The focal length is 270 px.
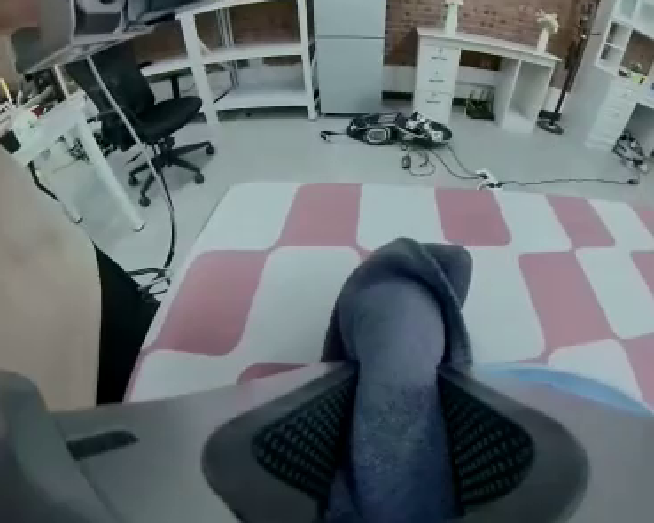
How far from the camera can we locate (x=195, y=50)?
1822mm

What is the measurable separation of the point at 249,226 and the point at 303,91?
2.450m

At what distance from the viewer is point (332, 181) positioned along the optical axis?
1.609 meters

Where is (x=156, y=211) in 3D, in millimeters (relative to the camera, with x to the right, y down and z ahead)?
(-1088, -285, 1633)

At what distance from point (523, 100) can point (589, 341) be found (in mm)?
2814

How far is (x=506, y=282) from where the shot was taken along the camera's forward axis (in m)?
0.172

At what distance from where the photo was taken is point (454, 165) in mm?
1600

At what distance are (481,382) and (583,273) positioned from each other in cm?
19.2

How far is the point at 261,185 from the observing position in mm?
283

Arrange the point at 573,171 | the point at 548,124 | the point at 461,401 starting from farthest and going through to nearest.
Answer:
the point at 548,124 > the point at 573,171 > the point at 461,401

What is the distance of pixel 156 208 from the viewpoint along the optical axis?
1.653 meters

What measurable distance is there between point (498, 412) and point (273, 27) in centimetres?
295.7

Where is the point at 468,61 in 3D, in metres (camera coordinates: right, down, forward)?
(1.252, -1.928, 1.879)

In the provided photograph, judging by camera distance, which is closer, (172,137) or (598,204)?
(598,204)

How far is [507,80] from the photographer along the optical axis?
1660mm

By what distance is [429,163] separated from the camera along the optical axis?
1.628 metres

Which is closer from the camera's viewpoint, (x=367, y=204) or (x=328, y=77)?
(x=367, y=204)

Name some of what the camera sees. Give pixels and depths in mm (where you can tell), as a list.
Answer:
- plate (592, 392)
- cloth (399, 309): 79 mm
